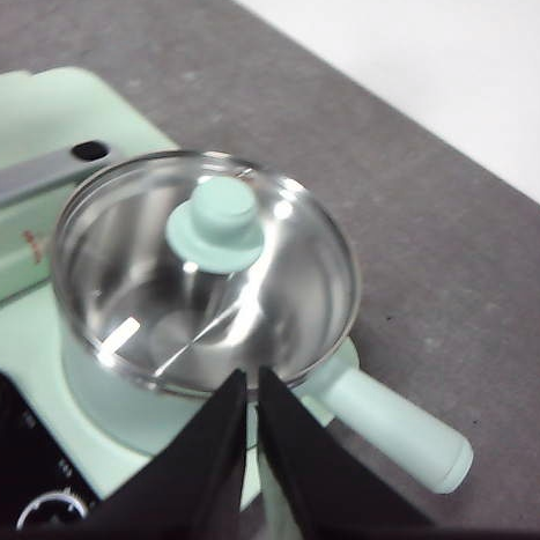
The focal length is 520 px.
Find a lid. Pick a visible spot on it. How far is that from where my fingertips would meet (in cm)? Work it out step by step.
Where the fingertips would meet: pixel (253, 385), depth ≈ 12.3 cm
Lid: pixel (146, 294), depth ≈ 33.5 cm
Forward = object depth - fingertip depth = 33.5 - 12.3 = 21.2 cm
Right of the fingertips ≈ -6.8 cm
Down from the fingertips ≈ -0.8 cm
Total distance = √(forward² + right² + down²) = √(21.2² + (-6.8)² + (-0.8)²) = 22.3 cm
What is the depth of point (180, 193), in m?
0.322
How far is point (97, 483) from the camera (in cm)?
27.2
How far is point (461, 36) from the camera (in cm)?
59.2
